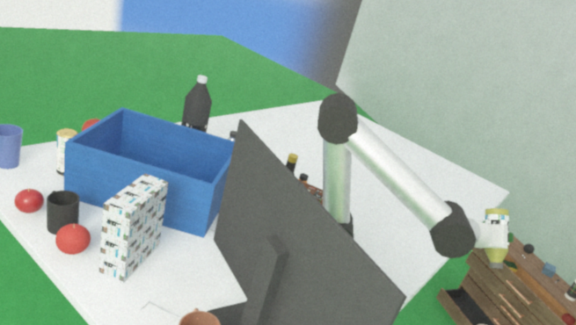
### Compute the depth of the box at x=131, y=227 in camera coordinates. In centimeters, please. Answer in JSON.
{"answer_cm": 94.1}

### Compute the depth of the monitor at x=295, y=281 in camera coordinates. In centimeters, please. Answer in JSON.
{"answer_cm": 78.6}

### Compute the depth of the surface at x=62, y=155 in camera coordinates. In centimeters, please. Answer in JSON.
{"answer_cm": 127.1}

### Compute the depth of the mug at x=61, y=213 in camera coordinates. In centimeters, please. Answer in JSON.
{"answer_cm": 106.0}

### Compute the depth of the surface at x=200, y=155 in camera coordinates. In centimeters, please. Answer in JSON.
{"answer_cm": 143.7}

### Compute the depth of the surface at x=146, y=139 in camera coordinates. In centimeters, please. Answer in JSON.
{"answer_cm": 144.1}

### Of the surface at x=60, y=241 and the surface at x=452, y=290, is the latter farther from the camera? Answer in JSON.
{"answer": true}

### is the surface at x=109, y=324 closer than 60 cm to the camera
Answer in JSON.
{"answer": false}

